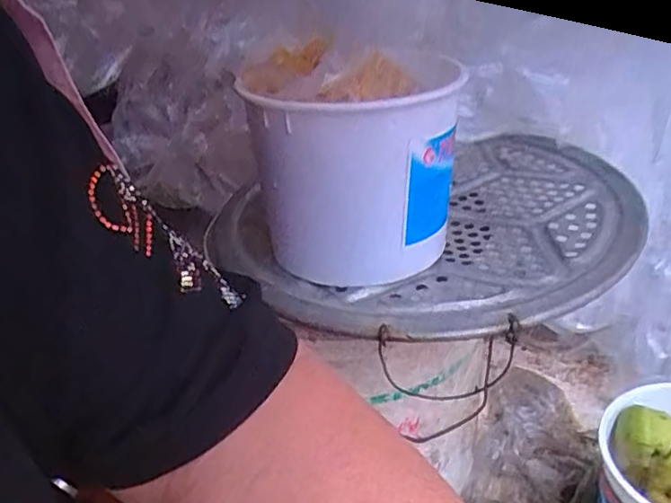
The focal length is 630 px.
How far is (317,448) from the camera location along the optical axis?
0.743 ft

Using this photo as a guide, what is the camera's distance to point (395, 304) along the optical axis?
517 millimetres

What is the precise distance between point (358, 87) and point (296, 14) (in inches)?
4.63

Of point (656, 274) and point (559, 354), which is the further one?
point (559, 354)

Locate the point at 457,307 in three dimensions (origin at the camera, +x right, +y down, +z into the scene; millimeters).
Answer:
(98, 45, 504)

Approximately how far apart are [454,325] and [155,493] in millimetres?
291

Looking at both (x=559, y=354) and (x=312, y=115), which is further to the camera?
(x=559, y=354)

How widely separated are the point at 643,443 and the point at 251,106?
20.26 inches

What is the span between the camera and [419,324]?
0.491 metres

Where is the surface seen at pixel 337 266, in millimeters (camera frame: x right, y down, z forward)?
(2, 13, 545)

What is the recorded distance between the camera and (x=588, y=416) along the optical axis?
34.15 inches

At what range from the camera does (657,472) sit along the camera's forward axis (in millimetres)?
640

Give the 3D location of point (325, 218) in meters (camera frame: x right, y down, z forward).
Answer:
(-0.008, -0.028, 0.530)

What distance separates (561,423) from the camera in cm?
85.5

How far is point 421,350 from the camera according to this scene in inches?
22.99

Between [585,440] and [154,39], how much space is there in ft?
2.501

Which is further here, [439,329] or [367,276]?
[367,276]

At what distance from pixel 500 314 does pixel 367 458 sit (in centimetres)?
29.0

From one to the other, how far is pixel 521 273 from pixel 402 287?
0.340ft

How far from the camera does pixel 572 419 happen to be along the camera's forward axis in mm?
865

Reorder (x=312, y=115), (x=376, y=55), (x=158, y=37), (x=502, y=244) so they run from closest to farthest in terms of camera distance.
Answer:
(x=312, y=115)
(x=376, y=55)
(x=502, y=244)
(x=158, y=37)

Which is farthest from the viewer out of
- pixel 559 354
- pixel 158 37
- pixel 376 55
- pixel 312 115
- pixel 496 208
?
pixel 559 354

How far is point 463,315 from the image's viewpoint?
491 mm
